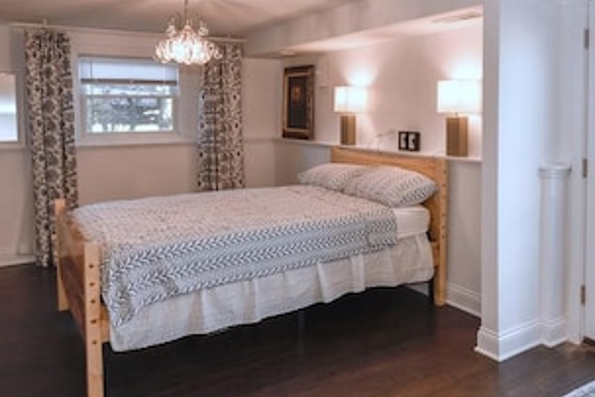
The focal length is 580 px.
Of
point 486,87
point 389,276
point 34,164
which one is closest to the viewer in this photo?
point 486,87

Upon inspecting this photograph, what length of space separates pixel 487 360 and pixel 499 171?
105 centimetres

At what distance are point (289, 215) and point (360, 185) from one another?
685 mm

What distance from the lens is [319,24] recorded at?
4707 mm

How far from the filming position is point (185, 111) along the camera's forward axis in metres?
6.37

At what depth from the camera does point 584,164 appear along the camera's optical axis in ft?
10.1

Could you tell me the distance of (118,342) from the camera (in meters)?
3.12

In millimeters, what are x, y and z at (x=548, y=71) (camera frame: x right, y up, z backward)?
(1445, 724, -3068)

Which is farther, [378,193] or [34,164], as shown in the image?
[34,164]

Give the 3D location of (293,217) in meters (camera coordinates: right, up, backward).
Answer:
(0.00, -0.11, -3.75)

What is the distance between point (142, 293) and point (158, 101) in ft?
11.7

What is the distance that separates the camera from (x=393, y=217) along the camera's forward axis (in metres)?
3.83

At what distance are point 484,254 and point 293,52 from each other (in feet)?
10.2

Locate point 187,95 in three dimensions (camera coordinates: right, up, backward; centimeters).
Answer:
(-109, 109, -634)

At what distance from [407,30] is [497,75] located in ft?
4.08

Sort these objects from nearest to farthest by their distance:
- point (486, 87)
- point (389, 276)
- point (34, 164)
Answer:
point (486, 87) → point (389, 276) → point (34, 164)

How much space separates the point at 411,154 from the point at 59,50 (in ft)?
11.0

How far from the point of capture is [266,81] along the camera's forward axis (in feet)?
21.6

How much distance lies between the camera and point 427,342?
3496mm

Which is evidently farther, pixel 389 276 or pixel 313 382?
pixel 389 276

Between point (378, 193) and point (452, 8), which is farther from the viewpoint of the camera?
point (378, 193)

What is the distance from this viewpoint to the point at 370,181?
417cm

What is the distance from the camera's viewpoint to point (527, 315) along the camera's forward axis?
10.6 feet
